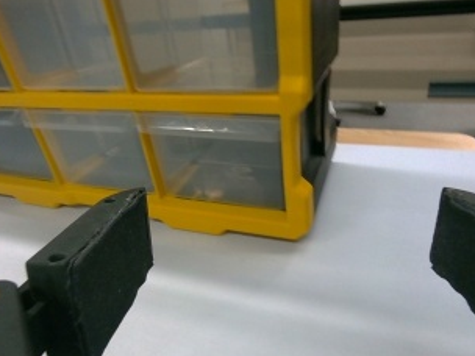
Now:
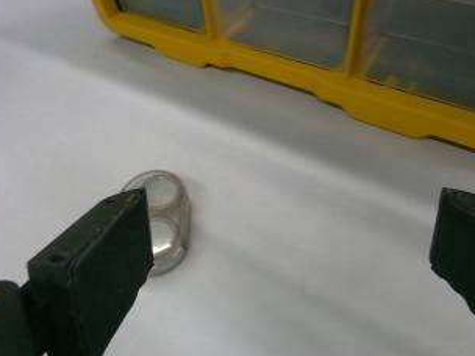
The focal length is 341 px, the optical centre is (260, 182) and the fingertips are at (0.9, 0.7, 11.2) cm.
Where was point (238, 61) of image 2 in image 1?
[81, 198]
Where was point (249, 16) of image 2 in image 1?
[98, 163]
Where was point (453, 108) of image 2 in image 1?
[236, 206]
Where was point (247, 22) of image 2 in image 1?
[96, 167]
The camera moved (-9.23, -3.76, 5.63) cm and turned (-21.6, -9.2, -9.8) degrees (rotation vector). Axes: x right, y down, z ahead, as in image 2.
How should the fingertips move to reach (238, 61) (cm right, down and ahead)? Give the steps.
Match in image 1: (81, 198)
Lens distortion: small
Without the rotation = (81, 198) rotated by (21.6, 9.2, 9.8) degrees = (147, 42)
Parallax in x = 147 − 238 = -91 px
Pixels from centre = 147 − 260 = -113 px
Depth = (focal length × move right − pixels from centre × move ahead) ÷ parallax = (341 × (-9.23) − (-113) × 5.63) ÷ (-91) = (-3147.43 − (-636.19)) ÷ (-91) = -2511.24 ÷ (-91) = 27.6 cm
Right of the camera = (x − centre x) × depth ÷ focal length = (238 − 260) × 27.6 ÷ 341 = -1.8 cm
Down from the camera = (y − centre y) × depth ÷ focal length = (61 − 182) × 27.6 ÷ 341 = -9.8 cm
Offset = (right, down, depth) − fingertips = (-1.8, -9.8, 27.6) − (0.9, 0.7, 11.2) = (-2.7, -10.5, 16.4) cm
Is that point where the fingertips would close? no
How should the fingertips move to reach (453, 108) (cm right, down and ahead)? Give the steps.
Match in image 1: (236, 206)
Lens distortion: small
Without the rotation = (236, 206) rotated by (21.6, 9.2, 9.8) degrees = (299, 74)
Parallax in x = 299 − 453 = -154 px
Pixels from centre = 299 − 260 = 39 px
Depth = (focal length × move right − pixels from centre × move ahead) ÷ parallax = (341 × (-9.23) − 39 × 5.63) ÷ (-154) = (-3147.43 − 219.57) ÷ (-154) = -3367 ÷ (-154) = 21.9 cm
Right of the camera ≈ 12.6 cm
Down from the camera ≈ -4.8 cm
Offset = (right, down, depth) − fingertips = (12.6, -4.8, 21.9) − (0.9, 0.7, 11.2) = (11.7, -5.5, 10.7) cm
Is that point where the fingertips would close? no
